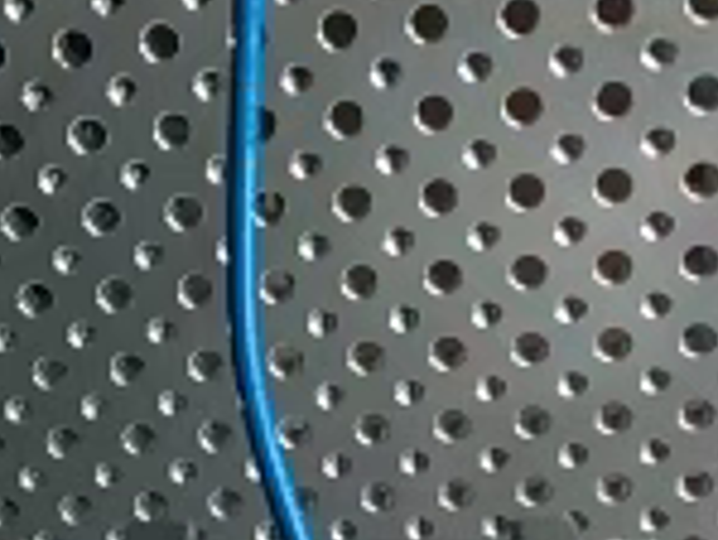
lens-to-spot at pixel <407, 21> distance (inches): 12.2
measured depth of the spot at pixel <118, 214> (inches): 13.2
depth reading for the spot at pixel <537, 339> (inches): 13.6
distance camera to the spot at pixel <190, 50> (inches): 12.4
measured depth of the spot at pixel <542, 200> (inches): 12.8
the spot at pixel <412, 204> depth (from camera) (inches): 12.8
